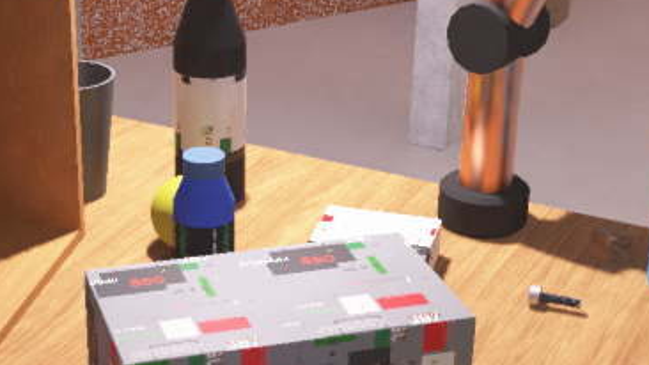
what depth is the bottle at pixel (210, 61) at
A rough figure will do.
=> roughly 115 centimetres
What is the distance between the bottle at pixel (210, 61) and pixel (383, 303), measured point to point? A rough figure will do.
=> roughly 33 centimetres
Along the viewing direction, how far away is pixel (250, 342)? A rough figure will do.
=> roughly 85 centimetres
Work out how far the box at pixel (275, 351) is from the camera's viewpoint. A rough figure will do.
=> roughly 85 centimetres
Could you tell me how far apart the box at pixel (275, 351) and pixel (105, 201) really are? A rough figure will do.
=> roughly 40 centimetres
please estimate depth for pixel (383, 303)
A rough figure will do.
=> roughly 90 centimetres
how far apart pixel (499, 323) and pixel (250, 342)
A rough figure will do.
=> roughly 26 centimetres
